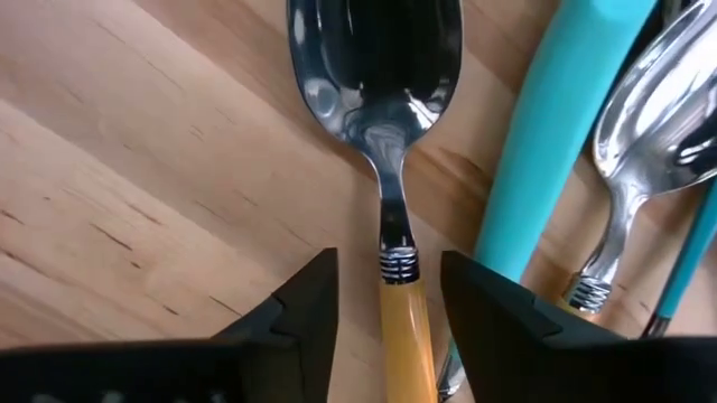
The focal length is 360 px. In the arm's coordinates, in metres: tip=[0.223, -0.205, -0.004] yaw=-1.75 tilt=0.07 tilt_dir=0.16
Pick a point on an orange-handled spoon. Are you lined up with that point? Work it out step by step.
Orange-handled spoon: pixel (404, 325)
Going straight down, the gripper lands at: (400, 262)
Error right in the image: about 0.002 m
Error up in the image: about -0.015 m
Image right, in the arm's axes = (cos(yaw), sin(yaw)) = (cos(-1.75), sin(-1.75)) = (-0.178, -0.984)
Image up, in the arm's axes = (-sin(yaw), cos(yaw)) = (0.984, -0.178)
Move = error right * image right + error up * image up = 0.002 * (-0.178, -0.984) + (-0.015) * (0.984, -0.178) = (-0.015, 0.001) m
Goal = tip + move = (0.223, -0.205) + (-0.015, 0.001) = (0.208, -0.204) m
Length of the move = sqrt((-0.015)^2 + 0.001^2) = 0.015 m
Lined up (within 0.02 m)? 0.015 < 0.02, so yes
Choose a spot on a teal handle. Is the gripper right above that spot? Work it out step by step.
Teal handle: pixel (551, 123)
Going straight down, the gripper lands at: (400, 262)
Error right in the image: about 0.033 m
Error up in the image: about 0.043 m
Image right, in the arm's axes = (cos(yaw), sin(yaw)) = (cos(-1.75), sin(-1.75)) = (-0.178, -0.984)
Image up, in the arm's axes = (-sin(yaw), cos(yaw)) = (0.984, -0.178)
Move = error right * image right + error up * image up = 0.033 * (-0.178, -0.984) + 0.043 * (0.984, -0.178) = (0.036, -0.040) m
Goal = tip + move = (0.223, -0.205) + (0.036, -0.040) = (0.259, -0.245) m
Length of the move = sqrt(0.036^2 + (-0.040)^2) = 0.054 m
Lined up (within 0.02 m)? 0.054 >= 0.02, so no
